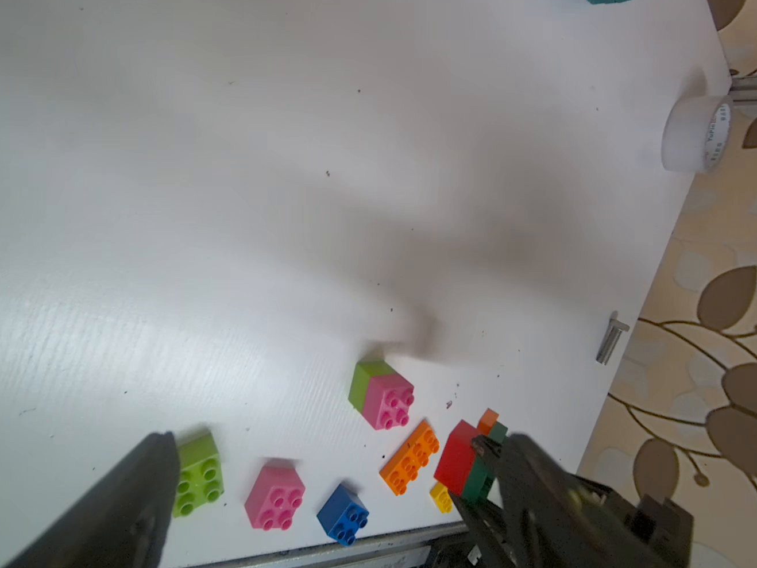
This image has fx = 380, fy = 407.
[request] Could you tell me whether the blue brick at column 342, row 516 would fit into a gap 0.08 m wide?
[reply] Yep
